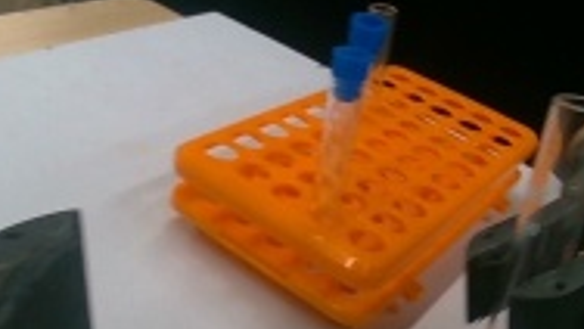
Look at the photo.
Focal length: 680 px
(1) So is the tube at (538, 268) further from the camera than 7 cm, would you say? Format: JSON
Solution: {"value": true}
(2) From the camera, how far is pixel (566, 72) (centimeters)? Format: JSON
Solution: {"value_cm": 103.1}
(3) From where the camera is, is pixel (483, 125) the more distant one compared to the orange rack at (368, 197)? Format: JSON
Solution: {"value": true}
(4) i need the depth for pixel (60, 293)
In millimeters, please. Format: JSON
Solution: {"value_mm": 86}
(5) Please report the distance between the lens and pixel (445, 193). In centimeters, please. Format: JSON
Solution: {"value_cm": 36.3}
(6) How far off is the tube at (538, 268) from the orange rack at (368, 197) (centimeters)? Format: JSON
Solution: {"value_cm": 18.1}
